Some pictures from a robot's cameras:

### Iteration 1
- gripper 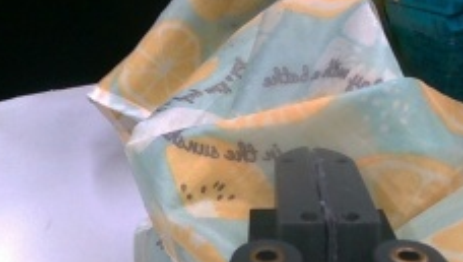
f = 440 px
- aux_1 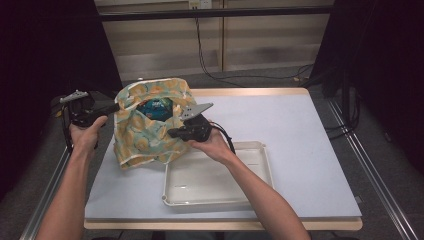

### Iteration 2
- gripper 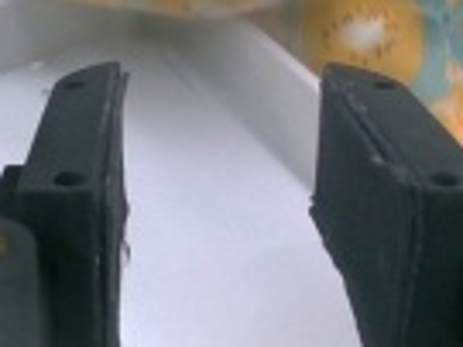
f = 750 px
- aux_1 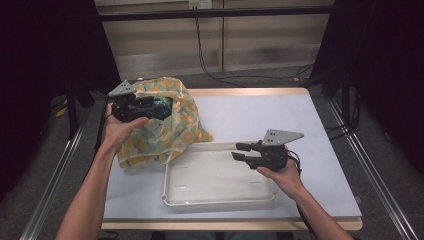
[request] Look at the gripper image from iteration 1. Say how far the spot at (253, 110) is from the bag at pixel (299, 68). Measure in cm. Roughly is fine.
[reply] around 2 centimeters
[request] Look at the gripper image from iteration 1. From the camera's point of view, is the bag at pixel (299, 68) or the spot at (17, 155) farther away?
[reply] the spot at (17, 155)
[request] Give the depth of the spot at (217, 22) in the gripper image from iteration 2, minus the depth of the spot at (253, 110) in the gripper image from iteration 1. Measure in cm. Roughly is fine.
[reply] 15 centimeters
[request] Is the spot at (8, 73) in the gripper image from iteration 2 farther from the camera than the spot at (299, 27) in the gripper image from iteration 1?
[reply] yes
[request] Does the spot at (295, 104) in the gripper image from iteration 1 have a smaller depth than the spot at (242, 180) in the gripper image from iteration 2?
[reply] yes
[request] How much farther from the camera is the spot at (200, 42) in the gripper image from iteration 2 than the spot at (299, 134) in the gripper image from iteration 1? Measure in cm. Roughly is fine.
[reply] 19 centimeters
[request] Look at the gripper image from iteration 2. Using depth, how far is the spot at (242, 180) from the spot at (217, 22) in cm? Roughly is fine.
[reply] around 7 centimeters
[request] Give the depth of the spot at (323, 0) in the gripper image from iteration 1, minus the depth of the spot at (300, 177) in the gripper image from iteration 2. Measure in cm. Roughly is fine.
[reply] -13 centimeters
